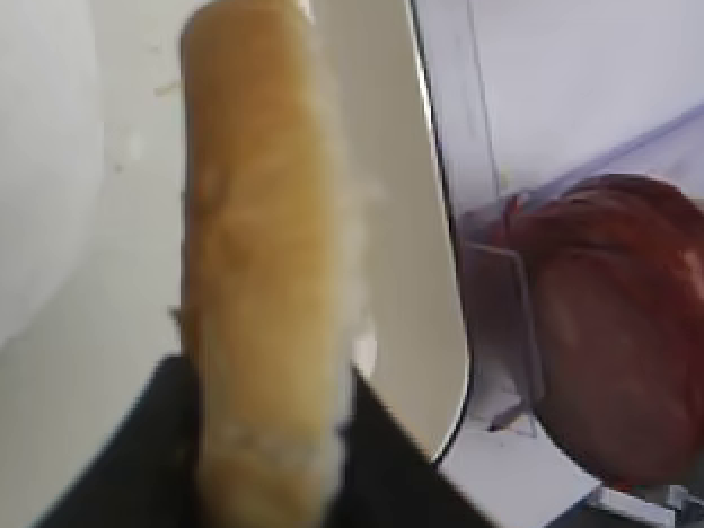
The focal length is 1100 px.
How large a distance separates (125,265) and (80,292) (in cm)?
1.1

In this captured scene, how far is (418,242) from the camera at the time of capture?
10.38 inches

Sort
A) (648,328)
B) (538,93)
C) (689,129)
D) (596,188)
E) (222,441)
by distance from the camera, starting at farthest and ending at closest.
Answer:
1. (689,129)
2. (538,93)
3. (596,188)
4. (648,328)
5. (222,441)

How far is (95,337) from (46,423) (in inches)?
0.78

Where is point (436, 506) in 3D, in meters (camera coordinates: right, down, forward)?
(0.006, 0.018, 0.087)

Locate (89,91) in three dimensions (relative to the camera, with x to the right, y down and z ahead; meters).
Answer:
(-0.053, -0.035, 0.218)

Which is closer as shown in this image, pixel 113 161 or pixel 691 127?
pixel 113 161

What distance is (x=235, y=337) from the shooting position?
92 mm

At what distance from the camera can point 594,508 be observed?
0.37 metres

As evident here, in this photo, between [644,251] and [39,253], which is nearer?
[39,253]

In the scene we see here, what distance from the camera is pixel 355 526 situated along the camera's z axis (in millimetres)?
85

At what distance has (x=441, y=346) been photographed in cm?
27.3

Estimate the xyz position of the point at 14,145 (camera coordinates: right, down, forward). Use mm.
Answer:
(-66, -23, 210)

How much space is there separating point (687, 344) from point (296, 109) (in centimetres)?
16.9

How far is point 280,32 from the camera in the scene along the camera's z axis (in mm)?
104

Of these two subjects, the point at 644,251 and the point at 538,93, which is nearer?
the point at 644,251

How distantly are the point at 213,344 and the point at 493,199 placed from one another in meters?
0.22

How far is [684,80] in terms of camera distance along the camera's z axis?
1.144ft

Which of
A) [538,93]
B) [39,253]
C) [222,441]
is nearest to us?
[222,441]

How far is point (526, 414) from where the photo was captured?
312mm

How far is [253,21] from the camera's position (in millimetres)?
105

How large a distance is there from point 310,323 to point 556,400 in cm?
19.1

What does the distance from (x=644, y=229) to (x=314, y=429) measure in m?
0.18
